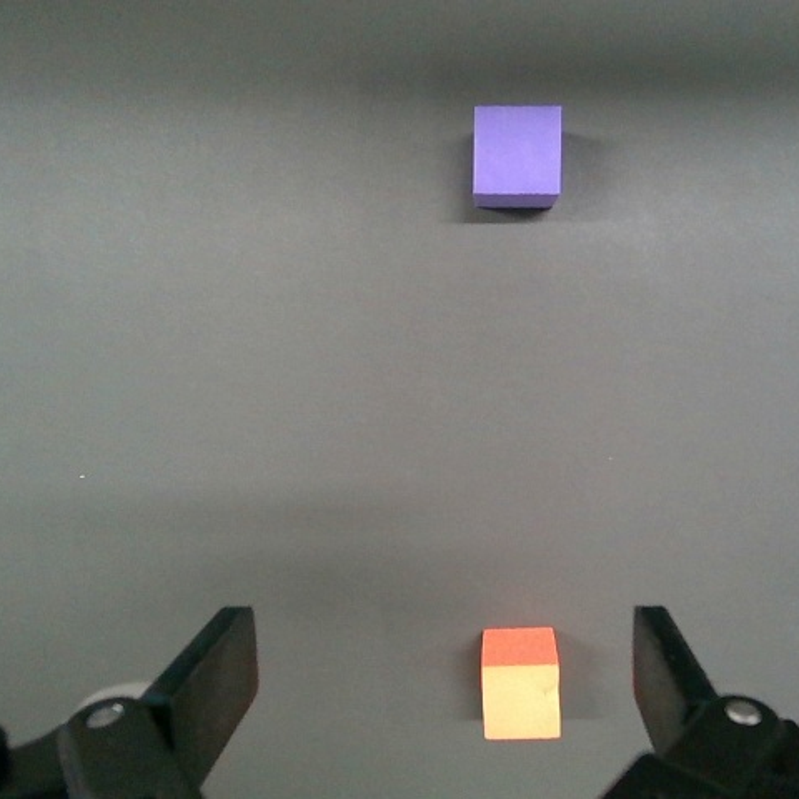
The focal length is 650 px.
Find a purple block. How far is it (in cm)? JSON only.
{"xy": [515, 137], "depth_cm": 44.7}
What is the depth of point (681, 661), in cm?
12.3
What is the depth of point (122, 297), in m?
0.532
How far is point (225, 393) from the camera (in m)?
0.539
